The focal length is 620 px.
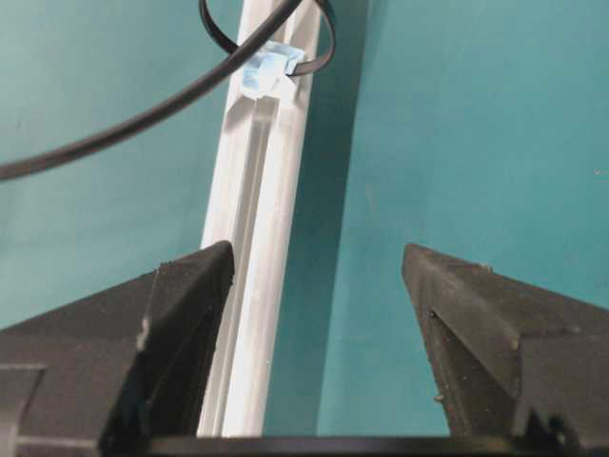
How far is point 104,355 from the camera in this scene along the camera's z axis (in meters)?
0.09

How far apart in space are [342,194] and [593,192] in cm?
10.4

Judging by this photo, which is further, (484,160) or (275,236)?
(484,160)

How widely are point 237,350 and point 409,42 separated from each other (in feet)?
0.49

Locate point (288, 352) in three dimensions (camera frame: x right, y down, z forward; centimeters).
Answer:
(-0.4, 4.3, 22.8)

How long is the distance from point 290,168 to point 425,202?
0.06m

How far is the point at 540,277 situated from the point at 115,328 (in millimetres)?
191

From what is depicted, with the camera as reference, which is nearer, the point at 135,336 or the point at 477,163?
the point at 135,336

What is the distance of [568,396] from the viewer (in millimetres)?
82

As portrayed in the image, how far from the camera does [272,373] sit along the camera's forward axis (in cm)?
22.5

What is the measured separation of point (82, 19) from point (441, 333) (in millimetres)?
197

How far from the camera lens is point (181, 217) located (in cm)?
23.3

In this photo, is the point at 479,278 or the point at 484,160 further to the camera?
the point at 484,160

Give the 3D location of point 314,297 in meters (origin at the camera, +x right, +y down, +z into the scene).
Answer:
(0.005, 0.023, 0.233)

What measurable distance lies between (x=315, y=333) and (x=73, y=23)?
155mm

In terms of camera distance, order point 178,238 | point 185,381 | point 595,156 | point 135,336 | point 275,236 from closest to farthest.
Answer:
point 135,336 → point 185,381 → point 275,236 → point 178,238 → point 595,156

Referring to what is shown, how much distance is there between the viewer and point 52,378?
0.08 m

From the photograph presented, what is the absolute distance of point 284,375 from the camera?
0.740 ft

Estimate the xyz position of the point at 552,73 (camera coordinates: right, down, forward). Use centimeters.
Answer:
(10.7, -6.9, 26.3)

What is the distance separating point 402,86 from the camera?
255 mm

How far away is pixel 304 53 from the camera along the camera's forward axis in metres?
0.22

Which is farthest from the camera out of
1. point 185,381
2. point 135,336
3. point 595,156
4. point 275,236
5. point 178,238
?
point 595,156

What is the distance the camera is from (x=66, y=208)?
0.23 m
